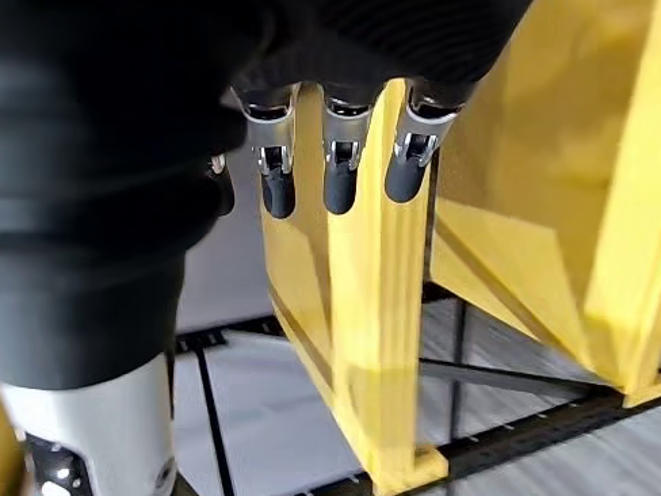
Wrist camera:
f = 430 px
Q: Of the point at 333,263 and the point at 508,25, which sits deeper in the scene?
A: It would be the point at 333,263.
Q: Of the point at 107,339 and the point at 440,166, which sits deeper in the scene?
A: It would be the point at 440,166.
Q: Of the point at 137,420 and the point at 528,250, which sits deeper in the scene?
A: It would be the point at 528,250.
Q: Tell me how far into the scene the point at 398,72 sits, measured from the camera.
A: Maybe 8.6 cm.
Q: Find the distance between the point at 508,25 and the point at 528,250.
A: Roughly 48.3 cm.
